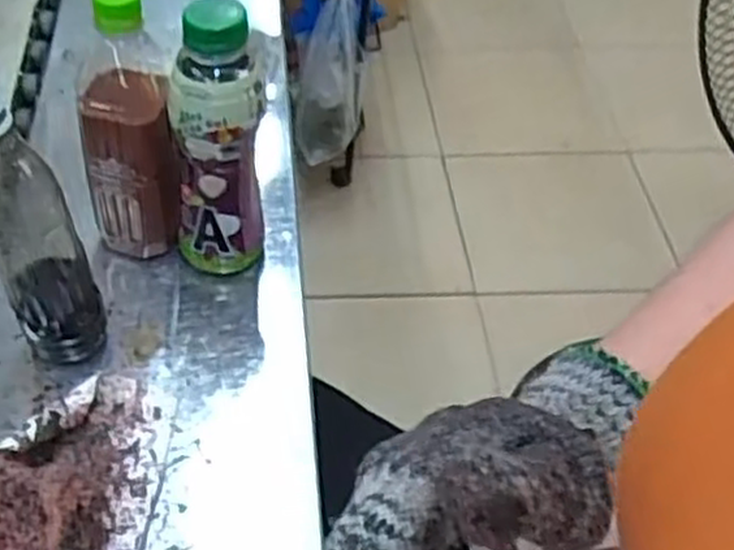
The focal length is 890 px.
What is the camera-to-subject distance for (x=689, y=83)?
2.000m

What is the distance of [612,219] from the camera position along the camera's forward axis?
193.5 cm

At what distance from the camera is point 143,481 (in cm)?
52.8

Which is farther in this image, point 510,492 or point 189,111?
point 189,111

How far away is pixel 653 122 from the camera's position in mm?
1968

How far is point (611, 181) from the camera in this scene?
1.941m

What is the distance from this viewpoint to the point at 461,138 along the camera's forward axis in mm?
1941

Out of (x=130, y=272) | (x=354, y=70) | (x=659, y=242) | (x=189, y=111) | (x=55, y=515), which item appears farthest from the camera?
(x=659, y=242)

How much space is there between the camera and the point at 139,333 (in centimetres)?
61.4

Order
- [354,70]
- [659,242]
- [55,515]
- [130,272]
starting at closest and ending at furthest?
[55,515], [130,272], [354,70], [659,242]

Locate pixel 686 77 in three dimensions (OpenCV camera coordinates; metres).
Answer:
(0.670, -0.420, 2.025)

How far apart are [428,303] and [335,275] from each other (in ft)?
0.890

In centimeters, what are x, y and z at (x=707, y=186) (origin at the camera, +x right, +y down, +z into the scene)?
(68.8, -17.9, 195.0)

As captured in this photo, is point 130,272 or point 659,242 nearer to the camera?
point 130,272

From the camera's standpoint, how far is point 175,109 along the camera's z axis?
22.06 inches

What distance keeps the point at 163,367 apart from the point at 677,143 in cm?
158.9

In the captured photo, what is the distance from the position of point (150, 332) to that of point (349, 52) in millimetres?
1044

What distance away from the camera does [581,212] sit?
1937 mm

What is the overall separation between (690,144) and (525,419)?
1.754 m

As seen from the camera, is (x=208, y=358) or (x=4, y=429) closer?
(x=4, y=429)

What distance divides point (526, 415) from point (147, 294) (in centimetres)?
38.1

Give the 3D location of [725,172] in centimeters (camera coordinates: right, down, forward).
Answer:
(72.0, -20.7, 194.0)

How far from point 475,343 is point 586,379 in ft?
3.997
